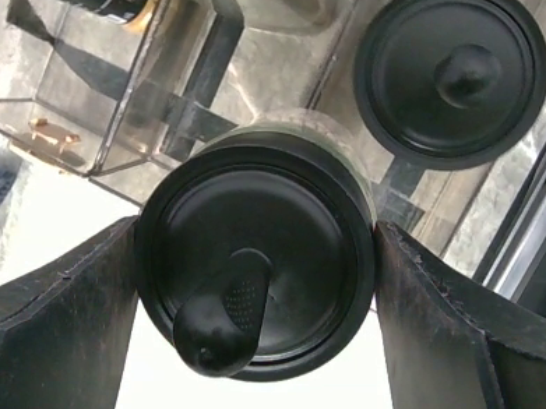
- estimated depth of the point at (362, 21) (mm): 277
- viewer distance to the point at (404, 334) (mm): 113
- camera range to the point at (222, 356) (mm): 102
- distant one of the point at (129, 136), the point at (136, 235): point at (129, 136)
- the point at (21, 133) distance from viewpoint (mm): 262
- camera-to-point at (131, 394) distance (mm): 349
- the point at (222, 356)–the point at (131, 394) distance (mm): 275
- the point at (362, 21) distance from the point at (21, 133) (mm): 178
